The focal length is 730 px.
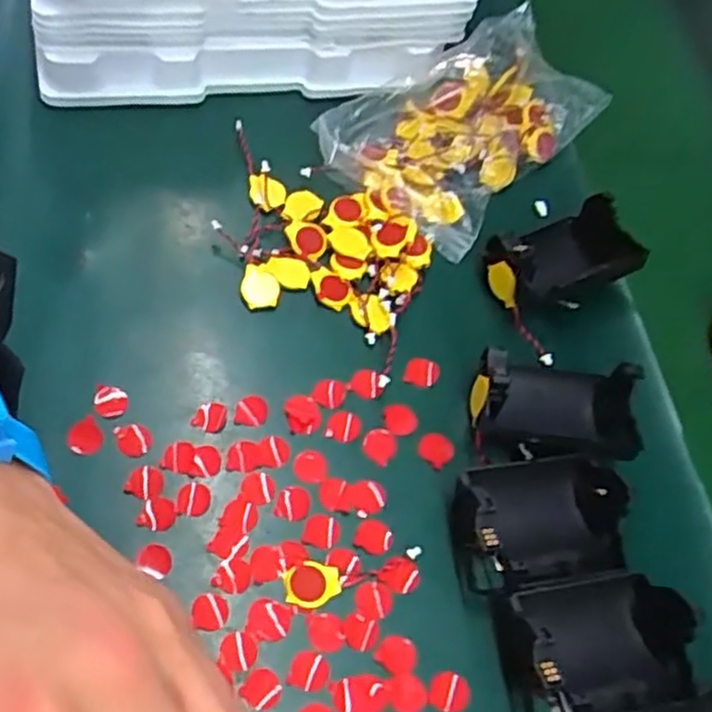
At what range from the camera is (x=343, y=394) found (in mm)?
366

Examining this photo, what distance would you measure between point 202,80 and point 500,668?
1.177 ft

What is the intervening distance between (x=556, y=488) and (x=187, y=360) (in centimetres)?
18.3

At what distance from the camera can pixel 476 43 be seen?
46.4cm

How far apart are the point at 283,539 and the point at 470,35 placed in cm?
31.3

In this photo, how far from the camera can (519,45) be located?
459 millimetres

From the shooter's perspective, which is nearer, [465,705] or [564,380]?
[465,705]

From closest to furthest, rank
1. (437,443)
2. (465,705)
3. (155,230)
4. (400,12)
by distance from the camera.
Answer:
(465,705) → (437,443) → (155,230) → (400,12)

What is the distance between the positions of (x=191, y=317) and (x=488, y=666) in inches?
8.50

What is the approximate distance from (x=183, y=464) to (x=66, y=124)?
0.766 ft

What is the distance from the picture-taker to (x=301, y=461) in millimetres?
342

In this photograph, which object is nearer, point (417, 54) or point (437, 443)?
point (437, 443)

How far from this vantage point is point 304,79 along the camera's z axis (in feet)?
1.513

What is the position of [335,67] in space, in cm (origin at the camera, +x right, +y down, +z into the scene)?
(-1.5, -17.1, 45.6)

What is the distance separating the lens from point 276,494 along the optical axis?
33.4 cm

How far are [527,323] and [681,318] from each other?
206 millimetres

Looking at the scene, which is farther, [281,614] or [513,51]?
[513,51]

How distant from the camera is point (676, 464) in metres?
0.348

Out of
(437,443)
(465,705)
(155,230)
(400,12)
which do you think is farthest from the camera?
(400,12)

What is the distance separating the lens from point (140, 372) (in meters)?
0.352

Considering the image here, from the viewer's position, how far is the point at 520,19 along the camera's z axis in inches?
18.32

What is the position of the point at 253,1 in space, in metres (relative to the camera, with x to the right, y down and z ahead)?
(-0.059, -0.197, 0.424)

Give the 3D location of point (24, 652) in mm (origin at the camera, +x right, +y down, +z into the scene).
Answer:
(-70, 63, 143)
